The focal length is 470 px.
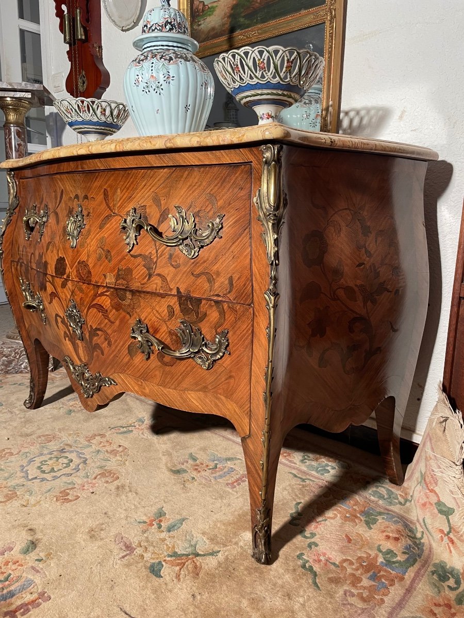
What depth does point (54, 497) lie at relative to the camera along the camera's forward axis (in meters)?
1.20

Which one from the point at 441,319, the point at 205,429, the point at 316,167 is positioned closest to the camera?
the point at 316,167

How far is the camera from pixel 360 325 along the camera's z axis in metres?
1.01

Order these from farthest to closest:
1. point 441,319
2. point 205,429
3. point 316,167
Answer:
point 205,429 > point 441,319 > point 316,167

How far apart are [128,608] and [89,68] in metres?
2.24

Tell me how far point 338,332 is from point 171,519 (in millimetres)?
592

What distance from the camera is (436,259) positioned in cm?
129

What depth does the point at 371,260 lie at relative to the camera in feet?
3.26

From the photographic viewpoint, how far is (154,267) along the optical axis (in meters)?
0.99

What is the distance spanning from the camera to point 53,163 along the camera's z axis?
1.18 metres

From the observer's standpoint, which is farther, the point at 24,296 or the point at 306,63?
the point at 24,296

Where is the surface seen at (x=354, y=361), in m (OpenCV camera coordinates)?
(0.27, 0.11, 1.03)

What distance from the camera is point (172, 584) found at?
0.92 m

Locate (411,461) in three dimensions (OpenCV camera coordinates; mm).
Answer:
(515, 438, 1355)

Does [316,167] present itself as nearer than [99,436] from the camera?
Yes

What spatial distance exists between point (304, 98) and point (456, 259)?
65 centimetres

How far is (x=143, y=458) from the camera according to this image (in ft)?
4.53

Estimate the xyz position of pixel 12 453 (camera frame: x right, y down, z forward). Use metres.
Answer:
(-0.66, 0.43, 1.41)

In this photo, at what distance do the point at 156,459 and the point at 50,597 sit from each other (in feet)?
1.67

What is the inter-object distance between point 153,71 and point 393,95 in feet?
2.12

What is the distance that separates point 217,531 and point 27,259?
93cm

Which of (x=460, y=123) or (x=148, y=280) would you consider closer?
(x=148, y=280)

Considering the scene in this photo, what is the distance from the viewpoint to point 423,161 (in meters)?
1.14
